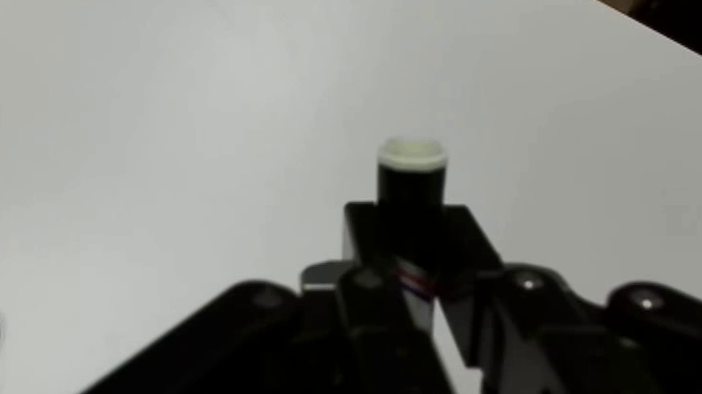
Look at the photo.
Who is nearer to the camera, the spot at pixel (60, 385) or the spot at pixel (478, 271)?
Options: the spot at pixel (60, 385) | the spot at pixel (478, 271)
the spot at pixel (478, 271)

i need the depth for the spot at pixel (219, 102)
Options: 76.2 centimeters | 49.9 centimeters | 32.7 centimeters | 116.2 centimeters
49.9 centimeters

Camera-to-spot at pixel (94, 285) range?
Options: 27.7 centimeters | 40.8 centimeters
40.8 centimeters

